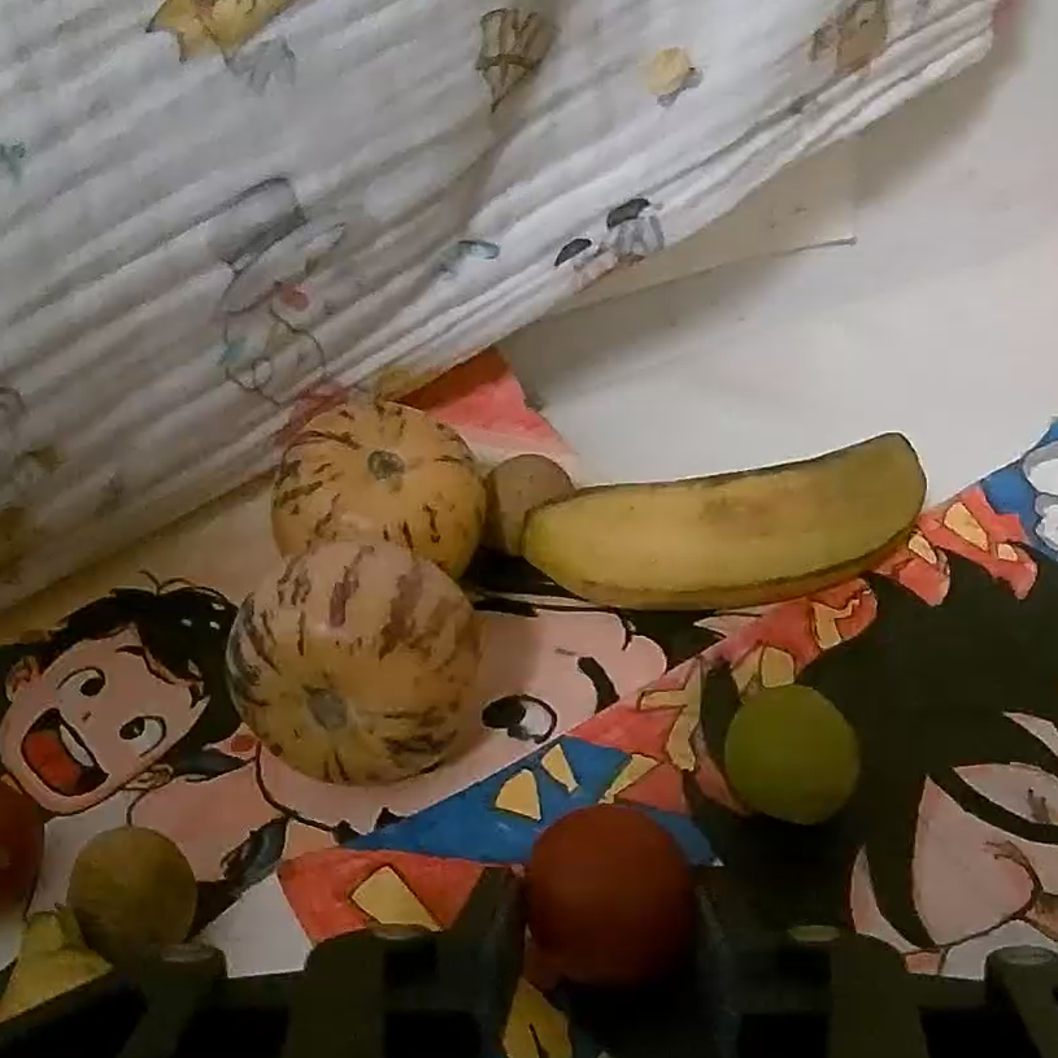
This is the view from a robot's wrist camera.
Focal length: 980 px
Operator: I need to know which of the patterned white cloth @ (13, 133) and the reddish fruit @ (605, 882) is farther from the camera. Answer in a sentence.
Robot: The patterned white cloth is further away.
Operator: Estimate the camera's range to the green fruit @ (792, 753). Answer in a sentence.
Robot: Its depth is about 18 centimeters.
